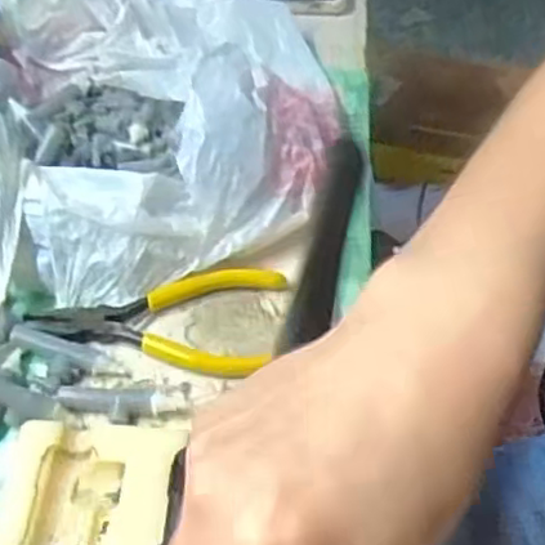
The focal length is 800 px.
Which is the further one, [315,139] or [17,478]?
[315,139]

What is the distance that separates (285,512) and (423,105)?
935 millimetres

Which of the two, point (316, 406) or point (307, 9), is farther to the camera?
point (307, 9)

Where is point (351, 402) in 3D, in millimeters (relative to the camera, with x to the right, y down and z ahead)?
(19, 32, 196)

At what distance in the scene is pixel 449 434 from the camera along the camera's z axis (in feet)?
0.641

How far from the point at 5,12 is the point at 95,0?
54mm

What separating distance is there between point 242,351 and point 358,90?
205 mm

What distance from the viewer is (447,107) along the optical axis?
1.050 metres

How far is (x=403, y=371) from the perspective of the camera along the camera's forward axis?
0.666ft

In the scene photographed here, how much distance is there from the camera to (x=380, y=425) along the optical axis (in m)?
0.189

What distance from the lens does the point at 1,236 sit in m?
0.344

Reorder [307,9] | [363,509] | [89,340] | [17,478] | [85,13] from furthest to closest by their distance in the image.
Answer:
[307,9], [85,13], [89,340], [17,478], [363,509]

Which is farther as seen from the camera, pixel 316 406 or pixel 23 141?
pixel 23 141

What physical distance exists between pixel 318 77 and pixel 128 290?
7.58 inches

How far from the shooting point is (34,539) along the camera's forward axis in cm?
26.6

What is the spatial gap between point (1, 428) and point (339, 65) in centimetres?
29.9

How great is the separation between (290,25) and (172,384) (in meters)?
0.264

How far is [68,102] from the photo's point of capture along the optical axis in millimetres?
422

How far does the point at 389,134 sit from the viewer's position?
1069mm

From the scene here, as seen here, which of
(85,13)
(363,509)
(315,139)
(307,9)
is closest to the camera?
(363,509)

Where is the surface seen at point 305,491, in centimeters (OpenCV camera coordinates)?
(0.7, 4.9, 17.6)

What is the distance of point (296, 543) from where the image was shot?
6.72 inches

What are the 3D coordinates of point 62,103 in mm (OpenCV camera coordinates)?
(-109, -87, 421)
